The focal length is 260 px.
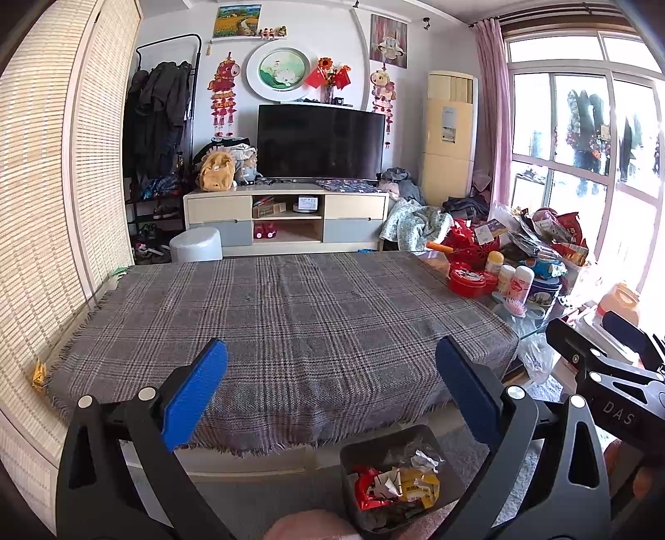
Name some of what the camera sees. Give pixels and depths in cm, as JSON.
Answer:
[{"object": "plaid-covered table", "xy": [290, 315], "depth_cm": 50.9}, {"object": "dark grey bin", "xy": [353, 452], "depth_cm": 37.6}, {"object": "grey stool", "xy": [195, 249], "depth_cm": 128.4}, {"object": "TV stand", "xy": [287, 216], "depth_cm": 177.0}]

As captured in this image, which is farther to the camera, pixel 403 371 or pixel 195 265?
pixel 195 265

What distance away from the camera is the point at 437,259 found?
0.839 m

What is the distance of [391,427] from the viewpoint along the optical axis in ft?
1.379

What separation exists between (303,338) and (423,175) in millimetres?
2056

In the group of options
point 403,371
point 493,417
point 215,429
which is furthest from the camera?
point 403,371

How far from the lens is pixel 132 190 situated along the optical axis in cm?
157.0

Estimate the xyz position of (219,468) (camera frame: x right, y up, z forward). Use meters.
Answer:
(-0.267, -0.472, 0.418)

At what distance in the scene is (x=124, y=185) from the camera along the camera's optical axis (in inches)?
61.57

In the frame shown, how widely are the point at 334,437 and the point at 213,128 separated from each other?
2277mm

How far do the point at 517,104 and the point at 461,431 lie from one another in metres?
2.642

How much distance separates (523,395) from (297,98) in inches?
92.41

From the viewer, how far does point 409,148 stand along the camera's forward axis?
7.350 feet

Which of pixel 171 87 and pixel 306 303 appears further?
pixel 171 87

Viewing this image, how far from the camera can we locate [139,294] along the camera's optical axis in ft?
1.691

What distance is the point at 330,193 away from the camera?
1.722 meters

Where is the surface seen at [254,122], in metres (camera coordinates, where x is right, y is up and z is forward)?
(-0.668, 1.239, 1.855)

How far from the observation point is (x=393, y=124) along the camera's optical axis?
2.117 metres
